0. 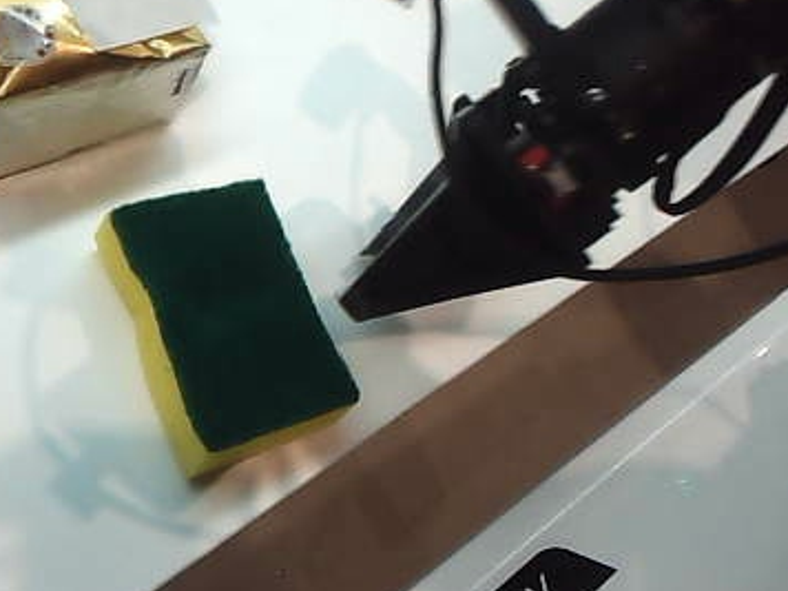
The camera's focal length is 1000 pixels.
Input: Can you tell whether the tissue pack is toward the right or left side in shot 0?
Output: left
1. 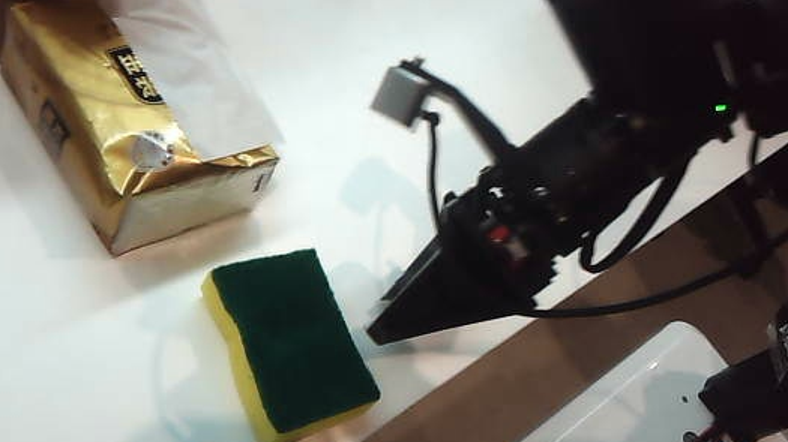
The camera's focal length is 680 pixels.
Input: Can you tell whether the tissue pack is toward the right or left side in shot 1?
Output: left
